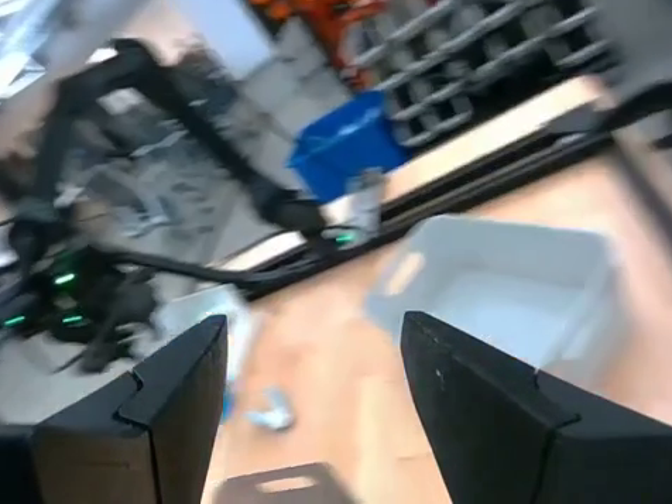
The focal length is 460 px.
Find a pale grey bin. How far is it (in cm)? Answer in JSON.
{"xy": [508, 292], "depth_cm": 44.9}
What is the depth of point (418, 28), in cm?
187.2
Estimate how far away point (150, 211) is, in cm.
369.3
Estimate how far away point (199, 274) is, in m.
0.758
